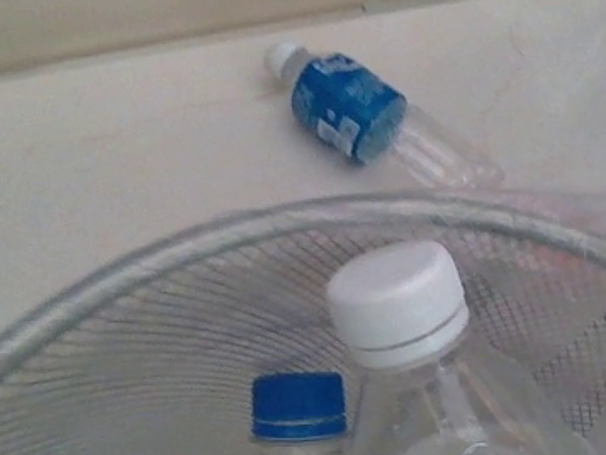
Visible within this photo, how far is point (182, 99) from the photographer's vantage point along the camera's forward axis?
539mm

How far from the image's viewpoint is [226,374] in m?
0.203

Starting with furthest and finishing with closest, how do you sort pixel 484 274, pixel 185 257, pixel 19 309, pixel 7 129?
pixel 7 129 → pixel 19 309 → pixel 484 274 → pixel 185 257

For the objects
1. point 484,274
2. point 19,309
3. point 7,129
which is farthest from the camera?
point 7,129

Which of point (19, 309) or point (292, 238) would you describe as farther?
point (19, 309)

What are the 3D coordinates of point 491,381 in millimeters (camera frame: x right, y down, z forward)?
(49, 40, 168)

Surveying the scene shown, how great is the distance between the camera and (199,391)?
0.201 meters

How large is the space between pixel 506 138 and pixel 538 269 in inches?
16.57

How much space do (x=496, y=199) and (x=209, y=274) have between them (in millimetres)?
76

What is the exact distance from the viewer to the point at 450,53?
61.6 centimetres

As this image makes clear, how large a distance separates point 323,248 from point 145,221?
0.326 m

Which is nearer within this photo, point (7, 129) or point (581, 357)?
point (581, 357)

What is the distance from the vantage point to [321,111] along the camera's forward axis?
19.57 inches

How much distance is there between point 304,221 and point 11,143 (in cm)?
39.6

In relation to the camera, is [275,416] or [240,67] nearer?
[275,416]

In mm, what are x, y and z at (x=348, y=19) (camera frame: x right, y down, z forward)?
(43, -190, 619)

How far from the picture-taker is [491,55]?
2.045ft

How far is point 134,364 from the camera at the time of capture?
16.9 centimetres

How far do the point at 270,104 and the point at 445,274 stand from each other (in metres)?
0.416

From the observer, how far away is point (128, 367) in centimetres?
16.8

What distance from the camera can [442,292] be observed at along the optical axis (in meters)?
0.150

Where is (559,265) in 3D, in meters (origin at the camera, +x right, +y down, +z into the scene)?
(0.068, 0.010, 0.172)

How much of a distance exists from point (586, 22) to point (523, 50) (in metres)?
0.097
